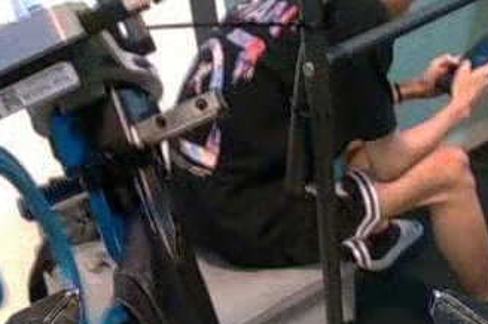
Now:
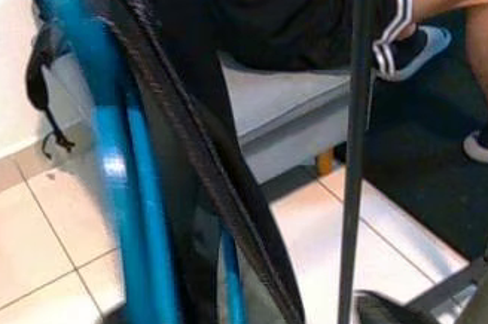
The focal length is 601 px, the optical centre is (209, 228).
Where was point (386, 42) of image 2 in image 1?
[359, 238]
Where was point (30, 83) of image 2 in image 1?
[32, 288]
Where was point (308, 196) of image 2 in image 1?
out of view
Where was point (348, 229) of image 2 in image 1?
out of view
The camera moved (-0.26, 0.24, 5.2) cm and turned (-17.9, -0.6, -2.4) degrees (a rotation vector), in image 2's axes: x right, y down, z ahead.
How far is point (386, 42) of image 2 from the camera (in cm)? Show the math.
Same point in image 1: (359, 238)
Lens distortion: small
Without the rotation = (359, 238) rotated by (17.9, 0.6, 2.4) degrees = (376, 52)
Disparity in x = 376 - 386 = -10 px
Pixels from centre = 376 - 209 = 167 px
Depth = (focal length · move right - pixels from centre · move ahead) / disparity = (601 · (-0.26) - 167 · 5.2) / (-10) = (-156.26 - 868.4) / (-10) = -1024.66 / (-10) = 102.5 cm
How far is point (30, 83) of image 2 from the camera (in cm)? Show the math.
Same point in image 1: (32, 288)
Lens distortion: small
Without the rotation = (32, 288) rotated by (17.9, 0.6, 2.4) degrees = (37, 91)
Disparity in y = 91 - 83 = 8 px, too small to triangulate
Depth ≈ 118.2 cm
